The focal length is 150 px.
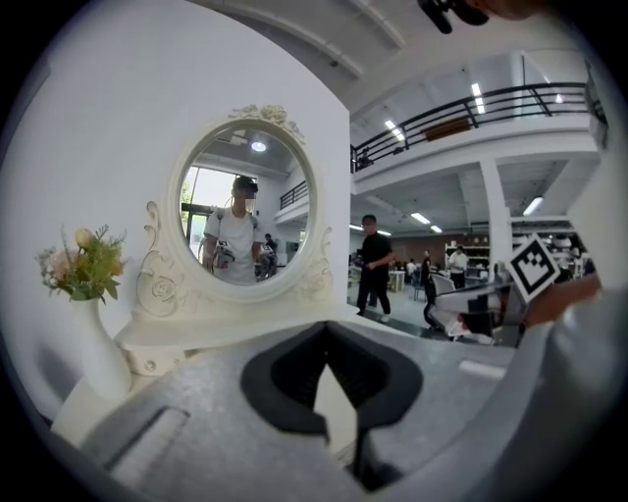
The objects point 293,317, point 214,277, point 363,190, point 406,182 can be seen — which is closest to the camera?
point 214,277

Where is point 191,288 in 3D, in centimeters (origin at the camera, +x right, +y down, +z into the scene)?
(-35.0, 11.0, 32.6)

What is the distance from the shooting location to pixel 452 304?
107.9cm

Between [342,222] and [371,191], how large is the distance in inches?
96.57

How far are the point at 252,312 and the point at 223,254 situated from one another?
20.4cm

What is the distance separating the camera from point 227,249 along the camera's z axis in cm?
41.4

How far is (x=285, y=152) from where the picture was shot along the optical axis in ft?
1.67

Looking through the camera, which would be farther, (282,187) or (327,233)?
(327,233)

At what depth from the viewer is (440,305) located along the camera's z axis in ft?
4.34

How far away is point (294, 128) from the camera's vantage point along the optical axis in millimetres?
483

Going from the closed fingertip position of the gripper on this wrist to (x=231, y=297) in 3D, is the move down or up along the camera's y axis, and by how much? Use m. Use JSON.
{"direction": "down", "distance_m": 0.091}

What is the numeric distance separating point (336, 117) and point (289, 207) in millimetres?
650

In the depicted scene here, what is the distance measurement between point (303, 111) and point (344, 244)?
0.66 m

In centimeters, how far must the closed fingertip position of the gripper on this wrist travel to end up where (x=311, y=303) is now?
48.1

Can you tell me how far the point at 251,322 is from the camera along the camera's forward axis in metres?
0.41

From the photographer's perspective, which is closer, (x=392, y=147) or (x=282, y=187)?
(x=282, y=187)

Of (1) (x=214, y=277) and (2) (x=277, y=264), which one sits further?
(2) (x=277, y=264)

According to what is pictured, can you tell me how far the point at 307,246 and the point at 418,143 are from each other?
300.3 cm

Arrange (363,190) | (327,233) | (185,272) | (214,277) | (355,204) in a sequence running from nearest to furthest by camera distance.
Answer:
1. (185,272)
2. (214,277)
3. (327,233)
4. (363,190)
5. (355,204)

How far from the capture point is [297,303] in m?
0.53

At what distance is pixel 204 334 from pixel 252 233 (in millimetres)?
329

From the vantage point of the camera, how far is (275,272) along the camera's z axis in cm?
49.1

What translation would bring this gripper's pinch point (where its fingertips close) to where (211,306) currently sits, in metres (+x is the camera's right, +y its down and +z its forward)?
(-0.320, 0.113, 0.248)

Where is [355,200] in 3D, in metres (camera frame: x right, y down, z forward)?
(0.840, -1.134, 3.331)

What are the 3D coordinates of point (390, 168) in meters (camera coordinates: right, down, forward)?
(1.235, -1.424, 2.286)

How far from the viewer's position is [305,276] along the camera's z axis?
54.6 centimetres

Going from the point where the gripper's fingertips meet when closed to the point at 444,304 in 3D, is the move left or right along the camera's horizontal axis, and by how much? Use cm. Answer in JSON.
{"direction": "right", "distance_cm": 128.9}
